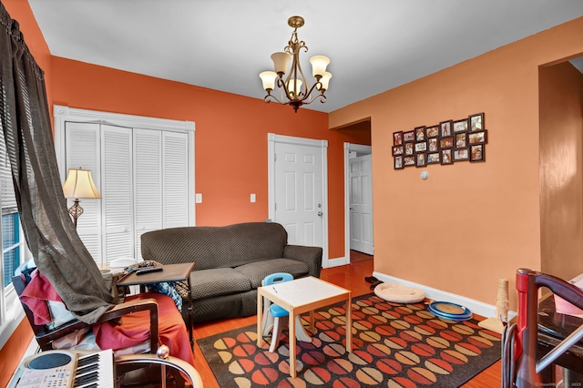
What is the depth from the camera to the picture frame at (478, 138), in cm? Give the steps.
Opposite edges: (468, 137), (486, 137)
Physical size across the line of sight ≈ 19.0 cm
Apparent size = 486 - 468 = 18 px
Focal length ≈ 290 px
Depth = focal length · physical size / apparent size = 290 · 19.0 / 18 = 306.1 cm
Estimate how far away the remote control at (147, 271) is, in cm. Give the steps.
Opposite edges: (135, 272), (162, 267)
Physical size across the line of sight ≈ 20.8 cm
Apparent size = √((162 - 135)² + (272 - 267)²) = 27 px
Depth = focal length · physical size / apparent size = 290 · 20.8 / 27 = 223.4 cm
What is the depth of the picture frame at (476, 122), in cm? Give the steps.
Opposite edges: (476, 113), (476, 131)
Physical size across the line of sight ≈ 18.6 cm
Apparent size = 131 - 113 = 18 px
Depth = focal length · physical size / apparent size = 290 · 18.6 / 18 = 299.7 cm
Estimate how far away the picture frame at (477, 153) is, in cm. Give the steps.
Opposite edges: (477, 144), (477, 161)
Physical size across the line of sight ≈ 17.6 cm
Apparent size = 161 - 144 = 17 px
Depth = focal length · physical size / apparent size = 290 · 17.6 / 17 = 300.2 cm
